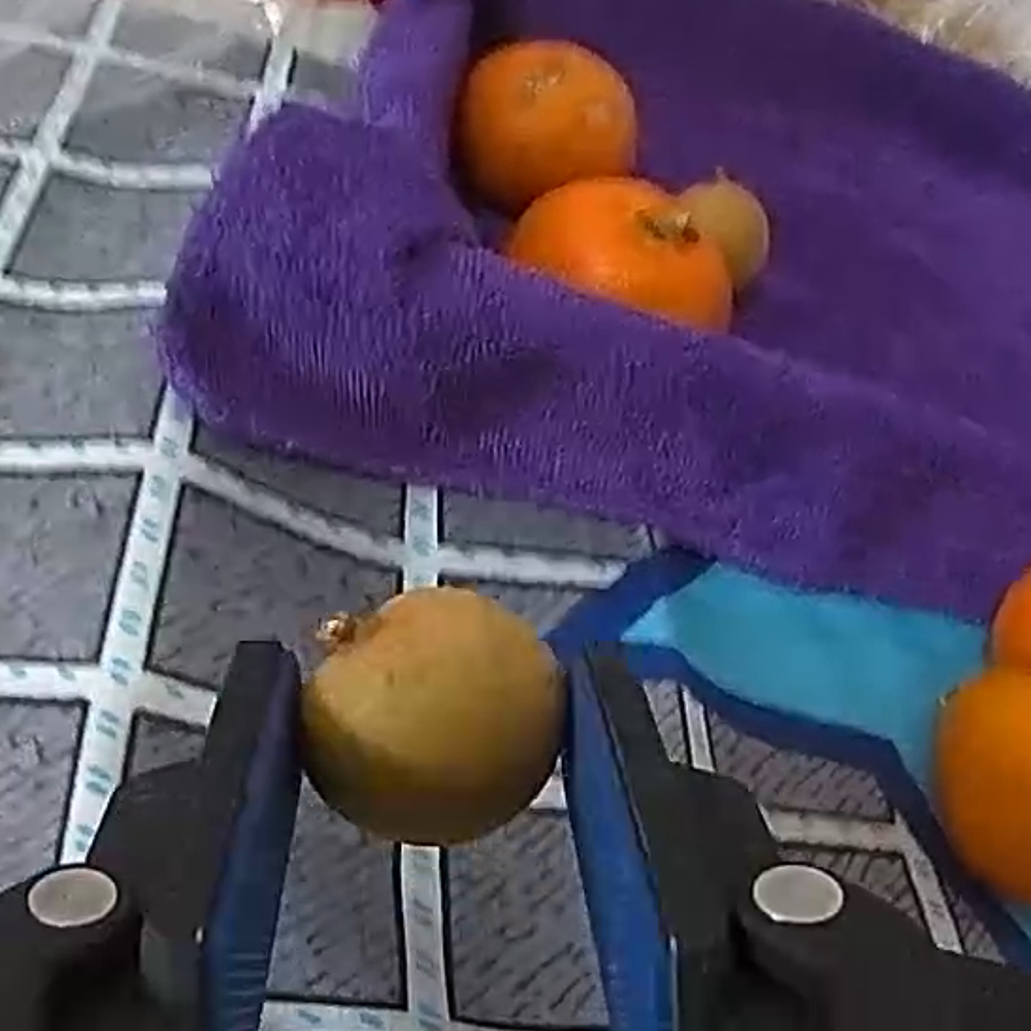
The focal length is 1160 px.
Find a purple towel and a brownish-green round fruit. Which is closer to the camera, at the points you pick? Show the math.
Purple towel: at (986, 353), depth ≈ 26.5 cm
Brownish-green round fruit: at (430, 702), depth ≈ 10.3 cm
Compare the depths: 10.3 < 26.5
Answer: brownish-green round fruit
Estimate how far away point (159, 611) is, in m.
0.150
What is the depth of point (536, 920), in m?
0.136
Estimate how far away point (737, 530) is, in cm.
18.9
